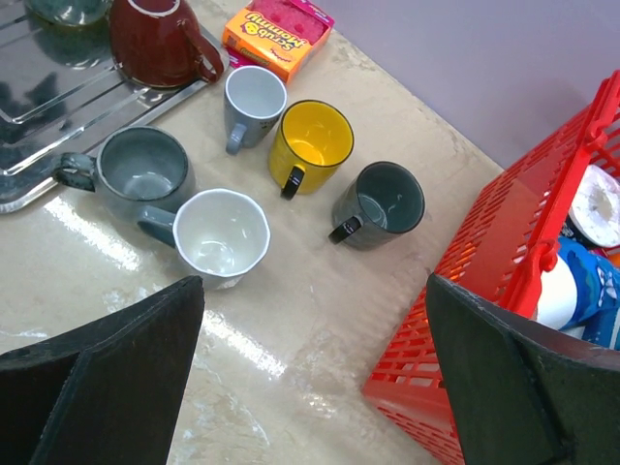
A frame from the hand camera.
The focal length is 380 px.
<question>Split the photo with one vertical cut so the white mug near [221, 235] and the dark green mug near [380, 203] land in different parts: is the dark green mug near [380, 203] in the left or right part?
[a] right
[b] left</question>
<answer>[a]</answer>
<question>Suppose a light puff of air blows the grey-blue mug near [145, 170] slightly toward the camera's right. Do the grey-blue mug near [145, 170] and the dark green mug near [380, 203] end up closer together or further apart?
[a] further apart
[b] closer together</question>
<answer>[b]</answer>
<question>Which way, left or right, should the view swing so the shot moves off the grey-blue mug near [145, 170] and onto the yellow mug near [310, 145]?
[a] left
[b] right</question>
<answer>[b]</answer>
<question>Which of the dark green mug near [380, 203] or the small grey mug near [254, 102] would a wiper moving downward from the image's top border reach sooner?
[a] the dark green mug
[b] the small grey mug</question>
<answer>[b]</answer>
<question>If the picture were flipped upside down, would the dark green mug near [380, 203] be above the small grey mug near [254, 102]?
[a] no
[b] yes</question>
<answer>[b]</answer>
